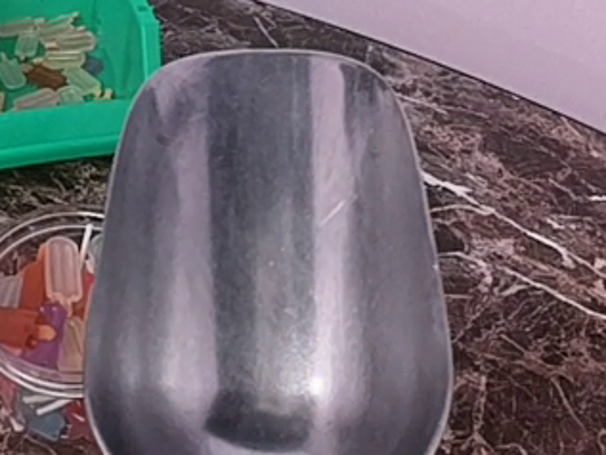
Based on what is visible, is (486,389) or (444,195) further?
(444,195)

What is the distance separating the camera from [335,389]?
10.4cm

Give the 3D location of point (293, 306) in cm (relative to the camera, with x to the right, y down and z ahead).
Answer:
(-0.2, 1.3, 11.0)

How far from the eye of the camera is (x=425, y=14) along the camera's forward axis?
53.7 cm

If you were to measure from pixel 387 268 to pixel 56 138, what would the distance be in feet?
0.845

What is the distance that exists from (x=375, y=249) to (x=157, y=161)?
0.141 feet

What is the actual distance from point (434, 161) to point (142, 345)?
0.366 m

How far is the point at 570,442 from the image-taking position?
32.1cm

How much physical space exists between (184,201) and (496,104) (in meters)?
0.445

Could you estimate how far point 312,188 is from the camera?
12.1 cm

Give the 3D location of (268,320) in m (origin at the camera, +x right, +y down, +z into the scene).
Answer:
(-0.006, 0.016, 0.109)

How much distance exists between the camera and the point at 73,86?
0.393 meters

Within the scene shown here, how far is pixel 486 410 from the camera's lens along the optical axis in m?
0.322

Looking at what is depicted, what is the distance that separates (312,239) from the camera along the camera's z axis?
11.6 centimetres

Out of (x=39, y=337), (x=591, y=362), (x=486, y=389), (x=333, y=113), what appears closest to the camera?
(x=333, y=113)

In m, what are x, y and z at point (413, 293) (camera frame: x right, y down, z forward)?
(0.019, 0.011, 0.108)

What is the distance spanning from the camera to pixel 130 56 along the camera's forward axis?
1.158 ft

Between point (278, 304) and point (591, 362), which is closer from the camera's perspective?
point (278, 304)

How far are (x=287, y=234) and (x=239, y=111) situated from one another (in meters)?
0.028

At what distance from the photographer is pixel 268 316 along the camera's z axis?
110mm

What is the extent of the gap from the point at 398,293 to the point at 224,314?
2.9 centimetres

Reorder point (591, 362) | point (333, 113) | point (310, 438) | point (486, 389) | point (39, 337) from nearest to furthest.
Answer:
1. point (310, 438)
2. point (333, 113)
3. point (39, 337)
4. point (486, 389)
5. point (591, 362)

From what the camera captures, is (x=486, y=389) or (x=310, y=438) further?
(x=486, y=389)
